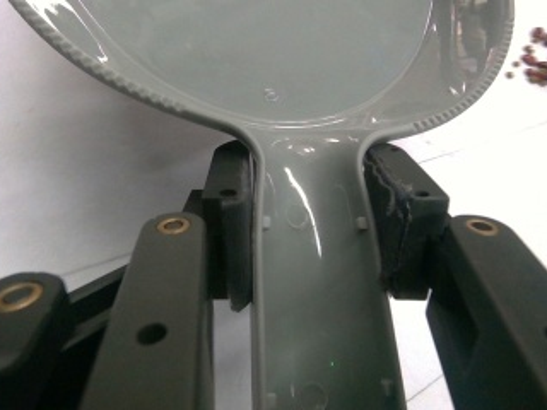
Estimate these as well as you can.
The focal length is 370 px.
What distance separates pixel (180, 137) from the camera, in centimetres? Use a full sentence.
In camera coordinates, pixel (180, 137) has a depth of 16.4 centimetres.
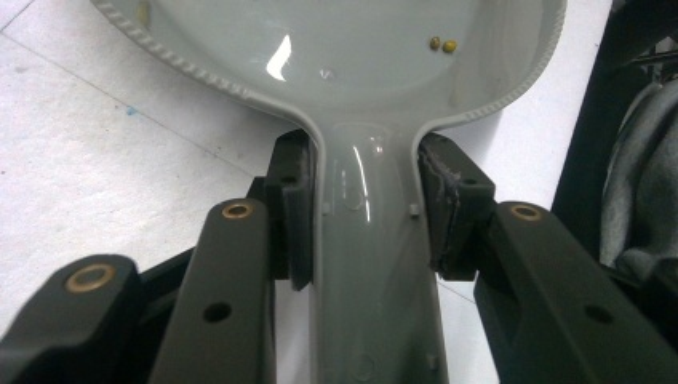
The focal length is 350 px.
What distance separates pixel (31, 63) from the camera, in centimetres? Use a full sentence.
In camera coordinates, pixel (31, 63) has a depth of 10.4 centimetres.
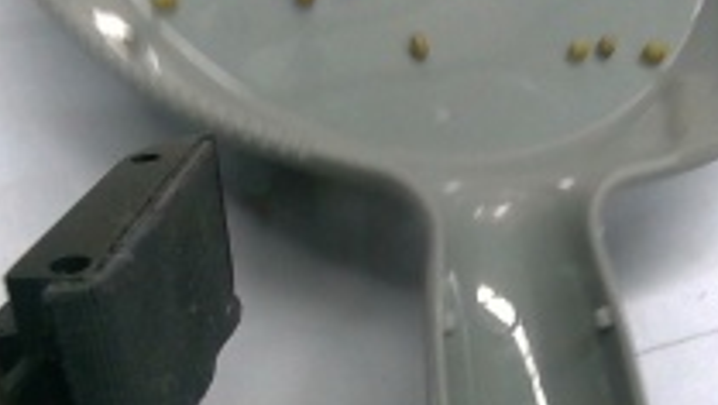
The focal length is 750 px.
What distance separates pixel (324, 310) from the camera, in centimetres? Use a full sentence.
In camera coordinates, pixel (324, 310) has a depth of 13.4 centimetres.
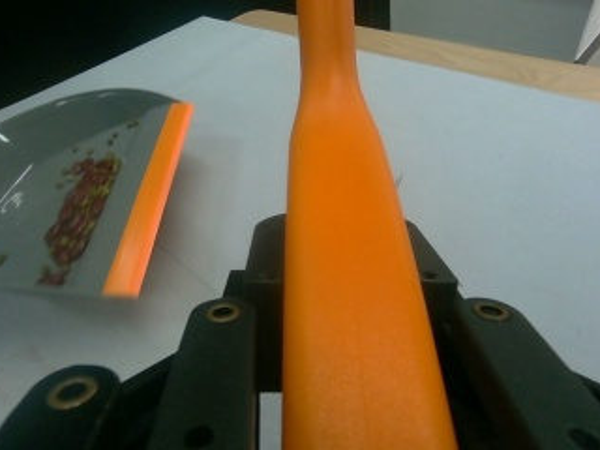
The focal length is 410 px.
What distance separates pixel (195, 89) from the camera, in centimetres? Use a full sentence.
In camera coordinates, pixel (195, 89) has a depth of 42.6 centimetres.
